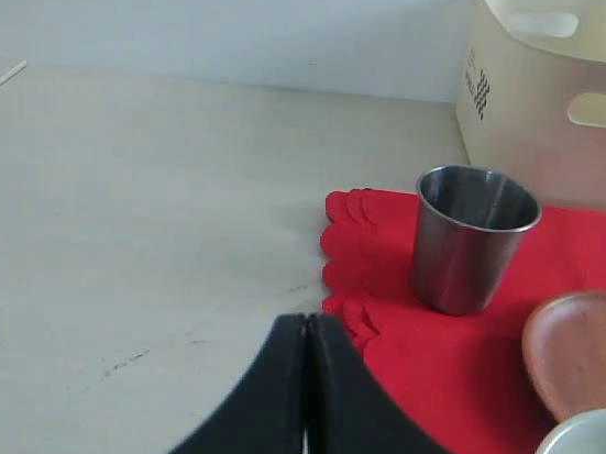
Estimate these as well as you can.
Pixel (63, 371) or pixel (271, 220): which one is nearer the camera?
The nearer to the camera, of pixel (63, 371) and pixel (271, 220), is pixel (63, 371).
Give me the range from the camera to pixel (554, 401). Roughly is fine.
Seen from the camera, pixel (554, 401) lies at a depth of 305 millimeters.
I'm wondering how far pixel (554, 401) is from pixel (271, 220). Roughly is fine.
The Euclidean distance from pixel (271, 220) to pixel (554, 401) measures 241 millimeters.
